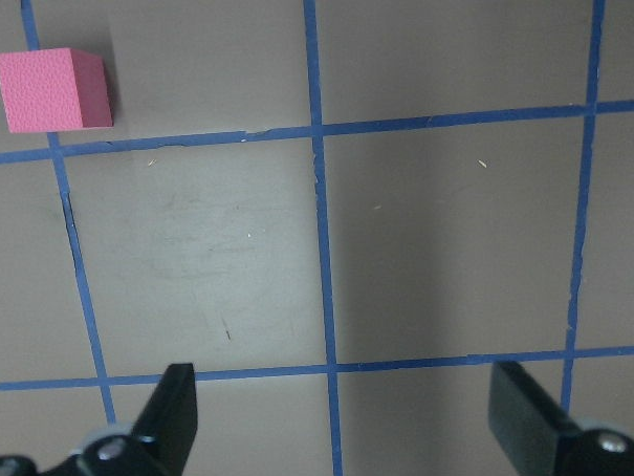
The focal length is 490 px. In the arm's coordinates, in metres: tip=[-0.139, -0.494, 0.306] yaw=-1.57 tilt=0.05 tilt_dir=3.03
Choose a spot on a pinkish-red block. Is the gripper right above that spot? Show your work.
Pinkish-red block: at (52, 88)
Where the gripper would land: (329, 208)
Gap right in the picture ≈ -0.207 m
Gap up in the picture ≈ 0.106 m
Picture right, in the arm's axes = (cos(yaw), sin(yaw)) = (cos(-1.57), sin(-1.57)) = (0.001, -1.000)
Picture up, in the arm's axes = (-sin(yaw), cos(yaw)) = (1.000, 0.001)
Move = gap right × picture right + gap up × picture up = -0.207 × (0.001, -1.000) + 0.106 × (1.000, 0.001) = (0.106, 0.207) m
Goal = tip + move = (-0.139, -0.494) + (0.106, 0.207) = (-0.033, -0.287) m
Length of the move = √(0.106² + 0.207²) = 0.233 m
Lined up (within 0.02 m)? 0.233 ≥ 0.02, so no
